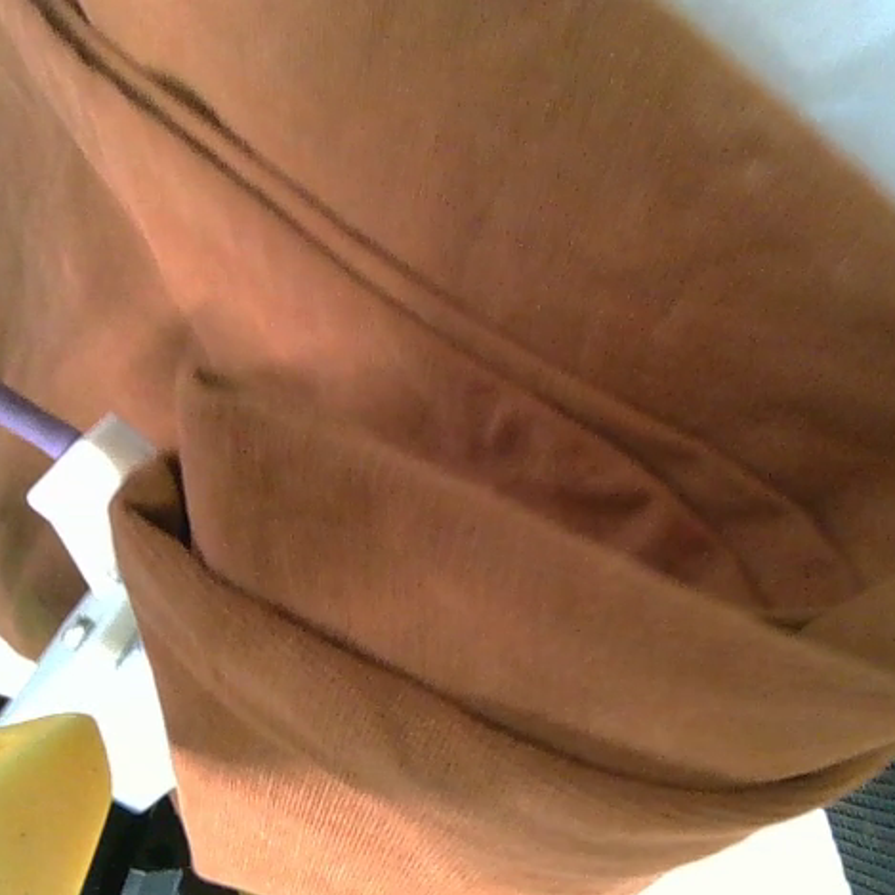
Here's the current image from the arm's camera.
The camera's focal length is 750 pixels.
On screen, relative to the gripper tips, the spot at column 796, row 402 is higher.
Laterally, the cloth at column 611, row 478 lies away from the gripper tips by 1.0 in right.
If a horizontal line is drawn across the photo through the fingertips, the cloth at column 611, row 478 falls above it.
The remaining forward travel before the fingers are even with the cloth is 1.8 in.
